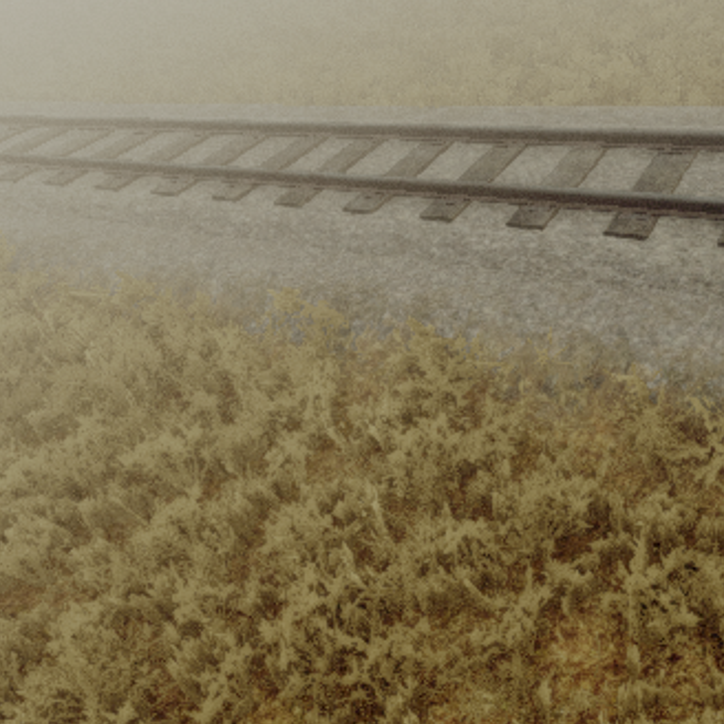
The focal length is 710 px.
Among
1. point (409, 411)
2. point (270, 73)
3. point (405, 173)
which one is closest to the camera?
point (409, 411)

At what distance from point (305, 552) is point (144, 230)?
614 cm

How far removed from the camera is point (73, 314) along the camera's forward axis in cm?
855

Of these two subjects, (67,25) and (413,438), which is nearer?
(413,438)

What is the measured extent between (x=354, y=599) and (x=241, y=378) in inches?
106

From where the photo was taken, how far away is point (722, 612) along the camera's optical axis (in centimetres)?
373

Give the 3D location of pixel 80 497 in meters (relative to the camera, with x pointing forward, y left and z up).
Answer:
(6.78, 2.42, -1.22)

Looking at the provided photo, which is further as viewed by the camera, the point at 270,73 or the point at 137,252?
the point at 270,73

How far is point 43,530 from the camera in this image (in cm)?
620

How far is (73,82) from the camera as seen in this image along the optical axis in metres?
18.9

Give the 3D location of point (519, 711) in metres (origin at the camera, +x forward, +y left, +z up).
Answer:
(4.06, -0.95, -2.09)

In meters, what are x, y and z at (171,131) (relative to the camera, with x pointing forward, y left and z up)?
(12.55, 3.03, 3.81)

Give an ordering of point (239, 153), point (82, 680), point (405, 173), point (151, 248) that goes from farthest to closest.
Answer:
1. point (239, 153)
2. point (151, 248)
3. point (405, 173)
4. point (82, 680)

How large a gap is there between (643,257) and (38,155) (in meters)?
10.1

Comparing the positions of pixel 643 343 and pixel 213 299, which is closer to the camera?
pixel 643 343

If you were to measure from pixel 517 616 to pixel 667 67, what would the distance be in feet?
34.6

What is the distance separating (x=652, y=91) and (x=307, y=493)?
315 inches

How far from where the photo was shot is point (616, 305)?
5990 mm

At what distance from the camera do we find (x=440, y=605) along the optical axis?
4.78 metres

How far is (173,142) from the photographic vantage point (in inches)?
476

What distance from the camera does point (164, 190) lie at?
10.4m

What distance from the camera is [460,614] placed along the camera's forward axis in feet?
15.4

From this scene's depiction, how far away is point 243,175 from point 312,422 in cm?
480
